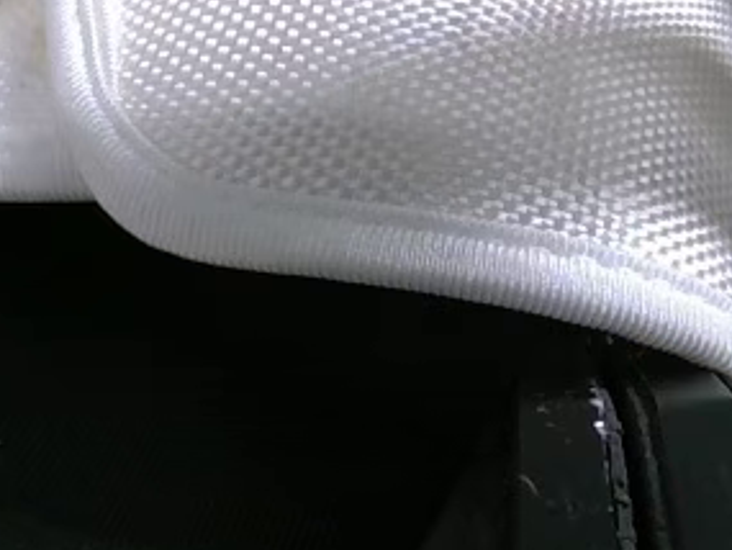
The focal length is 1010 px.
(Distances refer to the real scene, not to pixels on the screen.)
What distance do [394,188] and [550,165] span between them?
0.01 metres

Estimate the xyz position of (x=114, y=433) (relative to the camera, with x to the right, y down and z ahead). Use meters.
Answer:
(-0.023, 0.015, 0.099)

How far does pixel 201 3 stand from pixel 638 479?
0.198 ft

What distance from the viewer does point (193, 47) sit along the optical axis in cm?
9.4

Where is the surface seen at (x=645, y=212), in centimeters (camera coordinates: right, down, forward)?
(2.3, -0.5, 8.2)

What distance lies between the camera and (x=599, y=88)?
8.8 cm

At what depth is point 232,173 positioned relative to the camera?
3.30 inches

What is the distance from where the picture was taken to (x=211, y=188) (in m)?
0.08

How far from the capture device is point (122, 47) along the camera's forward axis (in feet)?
0.32

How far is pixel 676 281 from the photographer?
0.258 ft

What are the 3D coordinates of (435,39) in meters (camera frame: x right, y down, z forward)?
(0.006, -0.021, 0.089)

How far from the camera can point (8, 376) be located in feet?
0.34

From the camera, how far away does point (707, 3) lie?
97mm

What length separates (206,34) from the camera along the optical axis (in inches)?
3.74
